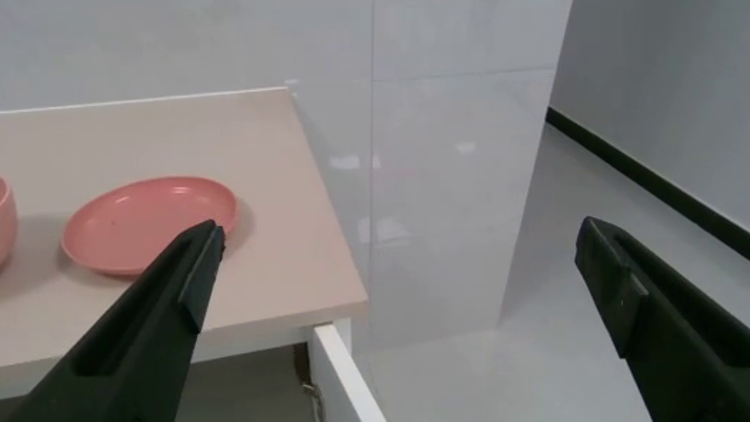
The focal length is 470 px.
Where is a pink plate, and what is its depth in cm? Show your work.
Pixel: (122, 229)
Edge pixels: (71, 256), (225, 187)
Apparent size = sqrt((225 - 71)^2 + (256 - 187)^2) = 169 px
Actual size: about 16.0 cm
Depth = focal length * actual size / apparent size = 470 * 16.0 / 169 = 44.5 cm
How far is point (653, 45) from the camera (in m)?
1.617
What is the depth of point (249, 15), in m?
0.798
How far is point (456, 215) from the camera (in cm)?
116.2
